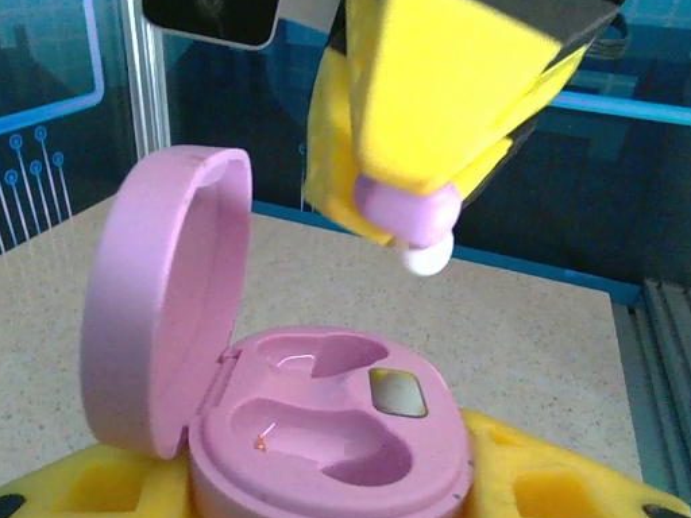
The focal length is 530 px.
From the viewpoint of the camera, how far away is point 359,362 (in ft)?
0.312

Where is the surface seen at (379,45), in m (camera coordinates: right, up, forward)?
(0.006, 0.038, 0.093)

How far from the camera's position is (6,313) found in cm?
52.1

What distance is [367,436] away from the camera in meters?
0.074

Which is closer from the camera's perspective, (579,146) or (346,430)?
(346,430)

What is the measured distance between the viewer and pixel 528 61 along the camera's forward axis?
0.306 ft

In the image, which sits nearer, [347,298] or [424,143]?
[424,143]

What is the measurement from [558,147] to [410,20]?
605 mm

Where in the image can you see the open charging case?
(323, 459)

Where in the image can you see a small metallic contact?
(397,391)

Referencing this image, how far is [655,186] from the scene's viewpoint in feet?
2.048

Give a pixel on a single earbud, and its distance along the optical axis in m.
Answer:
(408,216), 0.098 m

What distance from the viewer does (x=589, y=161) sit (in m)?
0.635

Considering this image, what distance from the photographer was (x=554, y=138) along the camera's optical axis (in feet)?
2.089

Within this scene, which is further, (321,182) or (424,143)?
(321,182)

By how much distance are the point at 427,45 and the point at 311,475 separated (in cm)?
7.3

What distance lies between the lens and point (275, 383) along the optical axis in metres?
0.081

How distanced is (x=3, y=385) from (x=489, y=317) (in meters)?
0.478

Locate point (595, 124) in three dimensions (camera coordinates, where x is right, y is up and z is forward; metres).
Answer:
(0.289, 0.155, 0.615)
